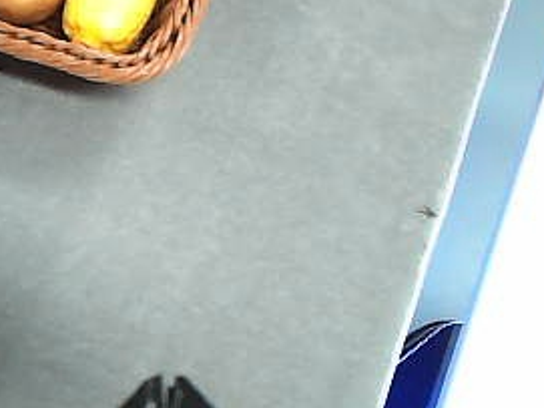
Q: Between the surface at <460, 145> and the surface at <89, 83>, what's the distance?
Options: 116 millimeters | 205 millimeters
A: 205 millimeters
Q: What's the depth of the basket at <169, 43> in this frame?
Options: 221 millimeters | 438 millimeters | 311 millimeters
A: 438 millimeters
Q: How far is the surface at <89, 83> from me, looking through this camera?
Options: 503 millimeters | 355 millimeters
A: 503 millimeters
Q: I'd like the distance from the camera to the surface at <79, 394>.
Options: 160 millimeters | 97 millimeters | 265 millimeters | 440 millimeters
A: 440 millimeters
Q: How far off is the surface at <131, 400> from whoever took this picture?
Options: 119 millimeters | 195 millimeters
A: 119 millimeters
